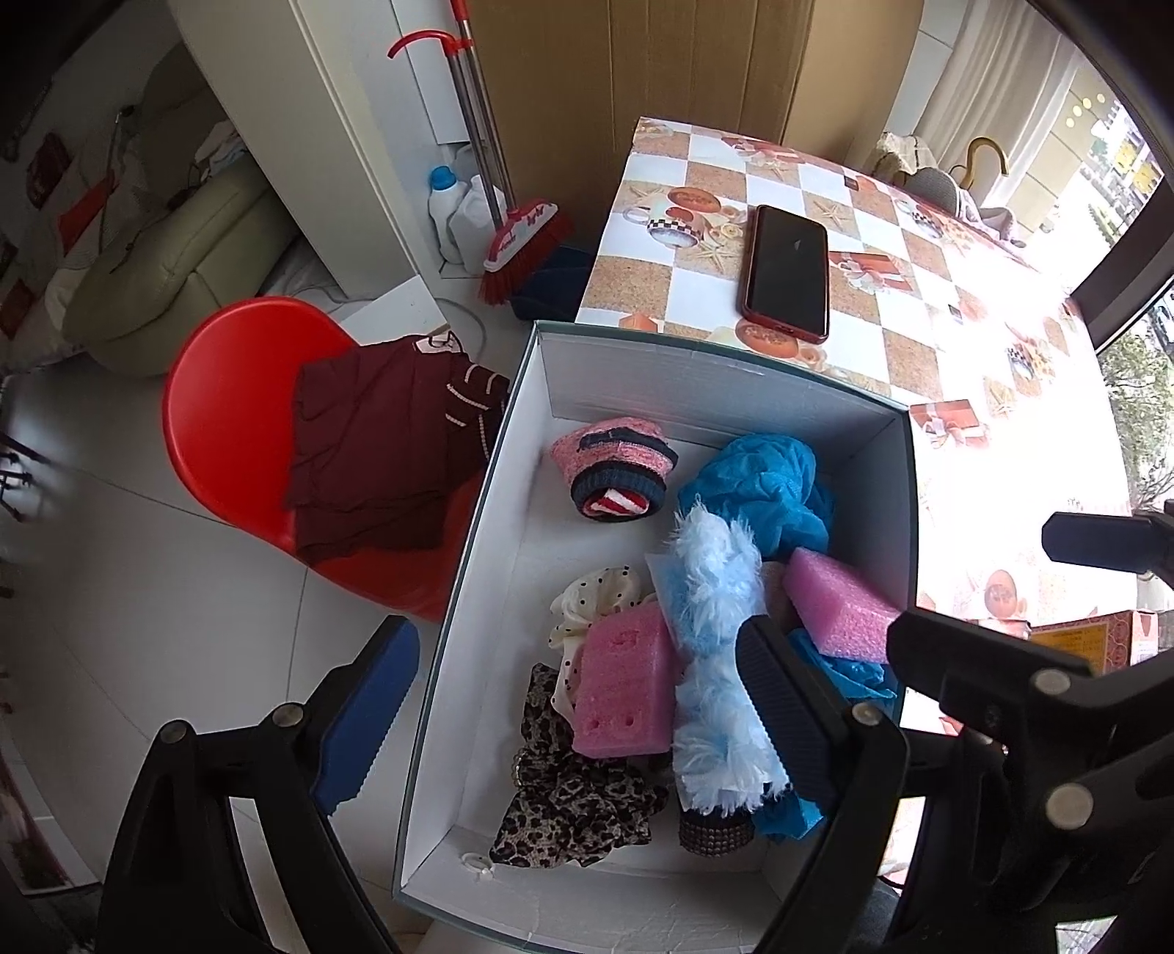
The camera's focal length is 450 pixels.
Compared to 0.13 m, is the pink knit hat wider? no
Which is nearer to us in this shot, the red chair or the leopard-print cloth at pixel 573,800? the leopard-print cloth
Of the blue cloth at pixel 764,485 and the pink foam block, which lies nearer to the camera? the pink foam block
How far is the pink foam block at pixel 837,610 to the dark red garment at pixel 382,448? 0.553 m
i need the depth for the open grey box 0.217 m
